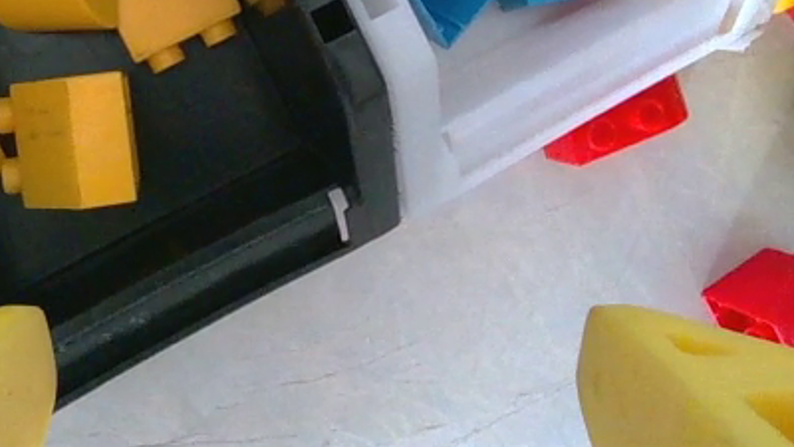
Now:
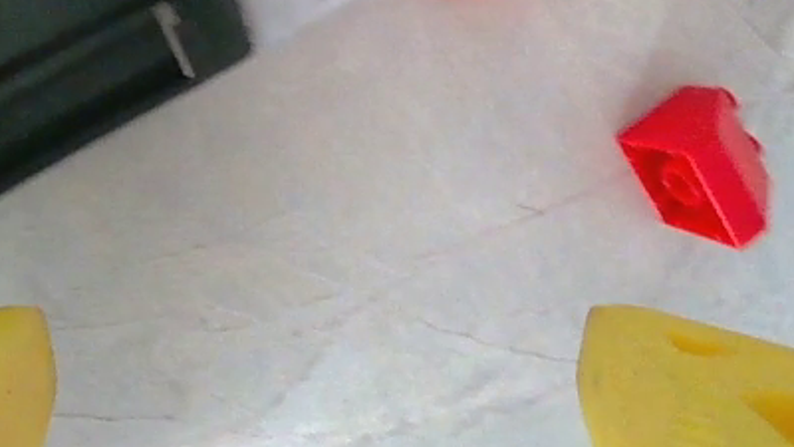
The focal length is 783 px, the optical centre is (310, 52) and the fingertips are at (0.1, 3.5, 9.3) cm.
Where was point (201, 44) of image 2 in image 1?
[361, 218]
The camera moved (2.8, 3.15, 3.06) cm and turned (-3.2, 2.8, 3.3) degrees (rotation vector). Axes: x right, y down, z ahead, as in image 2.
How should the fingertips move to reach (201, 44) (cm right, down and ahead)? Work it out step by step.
Same point in image 1: (361, 218)
Lens distortion: small
With the camera's turn undone = (361, 218) rotated by (3.2, -2.8, -3.3) degrees = (330, 170)
Disparity in x = 330 - 201 = 129 px
Pixels from centre = 330 - 310 = 20 px
Depth = (focal length × move right - pixels from centre × move ahead) / disparity = (783 × 2.8 - 20 × 3.06) / 129 = (2192.4 - 61.2) / 129 = 2131.2 / 129 = 16.5 cm
Right of the camera = (x - centre x) × depth / focal length = (201 - 310) × 16.5 / 783 = -2.3 cm
Down from the camera = (y - centre y) × depth / focal length = (44 - 52) × 16.5 / 783 = -0.2 cm
Offset = (right, down, depth) - fingertips = (-2.3, -0.2, 16.5) - (0.1, 3.5, 9.3) = (-2.4, -3.7, 7.2) cm
Between the fingers? no
